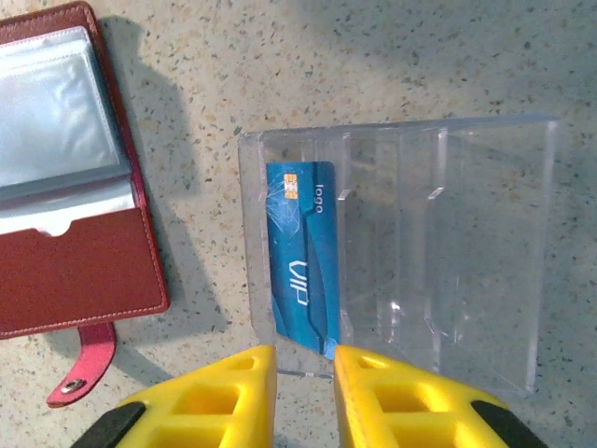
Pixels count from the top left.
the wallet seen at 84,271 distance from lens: 196 mm.
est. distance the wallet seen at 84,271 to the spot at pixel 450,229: 195 mm.
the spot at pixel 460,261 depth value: 191 mm.
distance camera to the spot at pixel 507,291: 192 mm.
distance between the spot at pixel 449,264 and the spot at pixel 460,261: 6 mm.
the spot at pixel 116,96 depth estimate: 182 mm.
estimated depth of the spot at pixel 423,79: 175 mm.
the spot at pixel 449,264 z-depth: 191 mm.
